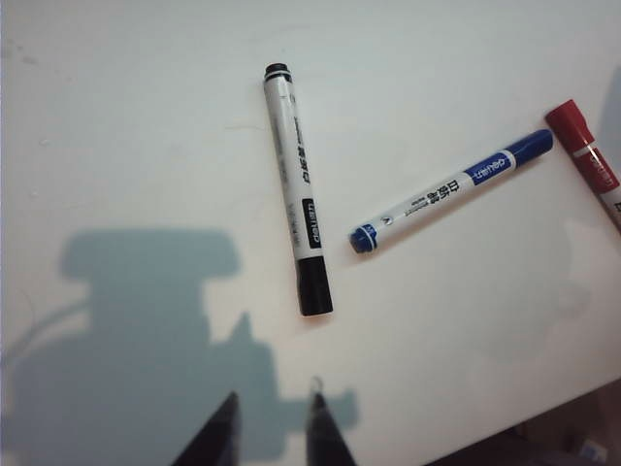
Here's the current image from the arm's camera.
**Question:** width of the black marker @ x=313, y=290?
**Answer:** 1.5cm.

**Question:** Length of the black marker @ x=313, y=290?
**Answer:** 14.5cm.

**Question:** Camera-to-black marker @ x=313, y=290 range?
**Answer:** 23.6cm.

